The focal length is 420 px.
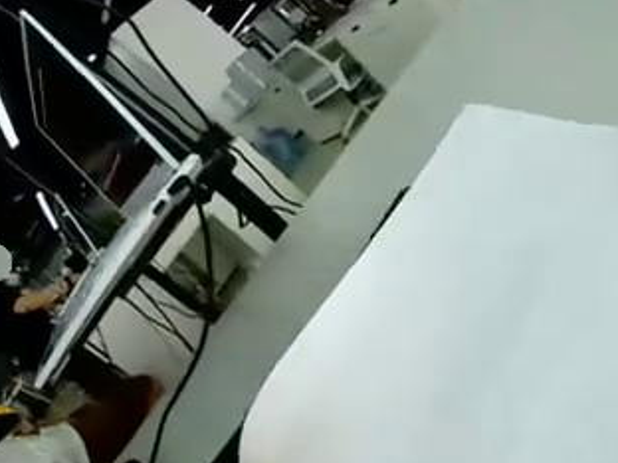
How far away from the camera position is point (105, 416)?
1251 millimetres

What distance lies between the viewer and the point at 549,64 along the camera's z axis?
0.965 ft

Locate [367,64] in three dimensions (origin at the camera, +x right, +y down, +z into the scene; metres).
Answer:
(0.439, -1.168, 2.744)

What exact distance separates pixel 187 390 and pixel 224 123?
3.941m

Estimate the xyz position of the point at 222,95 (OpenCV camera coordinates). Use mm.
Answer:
(-818, -1404, 4054)

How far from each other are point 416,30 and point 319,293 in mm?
2380

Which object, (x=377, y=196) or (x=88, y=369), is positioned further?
(x=88, y=369)

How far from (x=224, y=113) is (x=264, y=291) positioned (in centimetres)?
392.9

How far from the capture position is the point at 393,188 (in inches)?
13.87

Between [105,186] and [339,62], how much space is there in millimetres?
2745

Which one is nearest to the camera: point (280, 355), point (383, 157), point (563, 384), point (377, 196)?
point (563, 384)

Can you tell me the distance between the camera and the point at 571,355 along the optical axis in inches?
5.00

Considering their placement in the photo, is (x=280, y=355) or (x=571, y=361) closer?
(x=571, y=361)

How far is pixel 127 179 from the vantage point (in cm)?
48.5

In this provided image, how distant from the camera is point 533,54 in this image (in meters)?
0.328

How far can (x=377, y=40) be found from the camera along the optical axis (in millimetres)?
2510

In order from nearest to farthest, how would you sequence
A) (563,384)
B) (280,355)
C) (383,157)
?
(563,384) < (280,355) < (383,157)

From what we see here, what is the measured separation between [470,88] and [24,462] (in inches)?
54.90

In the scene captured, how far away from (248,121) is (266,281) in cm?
389.0

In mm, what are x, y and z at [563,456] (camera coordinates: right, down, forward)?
(87, 65, 103)

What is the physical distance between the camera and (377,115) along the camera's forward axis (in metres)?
0.551

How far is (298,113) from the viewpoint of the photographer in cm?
353.8

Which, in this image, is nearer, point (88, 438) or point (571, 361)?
point (571, 361)
